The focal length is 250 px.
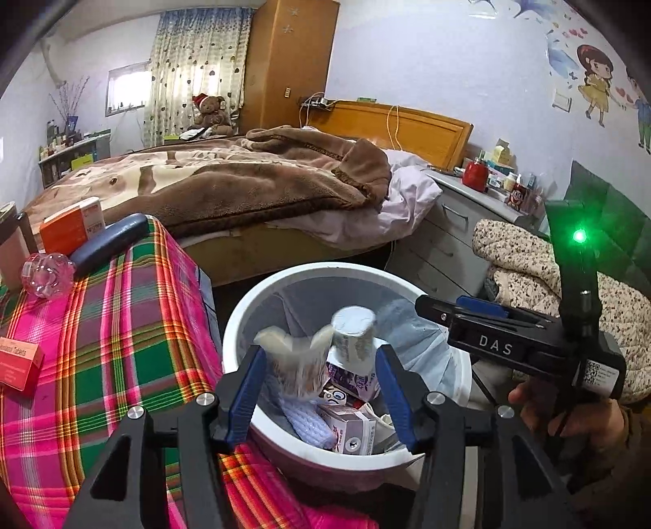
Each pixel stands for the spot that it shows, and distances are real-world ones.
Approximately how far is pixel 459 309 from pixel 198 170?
2.684ft

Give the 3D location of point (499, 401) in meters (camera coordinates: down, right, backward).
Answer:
(0.426, 0.652, -0.681)

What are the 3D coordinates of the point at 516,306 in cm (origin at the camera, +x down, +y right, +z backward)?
(3.8, 36.1, -36.1)

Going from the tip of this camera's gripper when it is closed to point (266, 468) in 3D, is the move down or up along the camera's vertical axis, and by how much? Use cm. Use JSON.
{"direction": "down", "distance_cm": 9.6}

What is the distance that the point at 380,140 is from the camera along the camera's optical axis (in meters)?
1.237

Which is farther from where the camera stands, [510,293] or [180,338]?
[510,293]

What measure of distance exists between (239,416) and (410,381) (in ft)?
0.215

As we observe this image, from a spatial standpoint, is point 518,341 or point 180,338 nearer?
point 518,341

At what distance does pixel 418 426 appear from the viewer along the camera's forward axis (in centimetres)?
6.8

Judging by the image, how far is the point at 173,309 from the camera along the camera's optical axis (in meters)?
0.224

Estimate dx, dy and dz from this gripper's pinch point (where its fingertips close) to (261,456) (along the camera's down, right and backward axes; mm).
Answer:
(92, -45, -20)

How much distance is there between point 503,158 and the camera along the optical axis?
74.3 centimetres

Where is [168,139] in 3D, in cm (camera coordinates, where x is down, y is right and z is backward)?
(-138.7, -146.0, -173.6)

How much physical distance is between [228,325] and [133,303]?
4.61 inches

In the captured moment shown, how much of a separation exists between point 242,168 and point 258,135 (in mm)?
778

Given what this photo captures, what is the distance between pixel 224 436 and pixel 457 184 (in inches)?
31.98

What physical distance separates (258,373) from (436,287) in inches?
32.35

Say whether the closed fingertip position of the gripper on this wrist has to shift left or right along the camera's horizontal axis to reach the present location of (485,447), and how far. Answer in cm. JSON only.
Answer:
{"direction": "right", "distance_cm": 5.6}

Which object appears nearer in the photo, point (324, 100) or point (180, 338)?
point (180, 338)

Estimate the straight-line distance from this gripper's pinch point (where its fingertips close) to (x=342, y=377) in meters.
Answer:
0.189

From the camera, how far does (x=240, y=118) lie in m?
2.065

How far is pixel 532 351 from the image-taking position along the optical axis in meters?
0.090

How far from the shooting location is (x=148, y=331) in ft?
0.624

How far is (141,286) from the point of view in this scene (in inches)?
9.10

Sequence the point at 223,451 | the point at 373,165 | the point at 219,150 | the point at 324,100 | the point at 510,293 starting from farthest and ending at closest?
the point at 324,100, the point at 219,150, the point at 373,165, the point at 510,293, the point at 223,451

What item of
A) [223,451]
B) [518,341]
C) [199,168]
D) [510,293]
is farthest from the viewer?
[199,168]

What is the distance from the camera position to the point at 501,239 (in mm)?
466
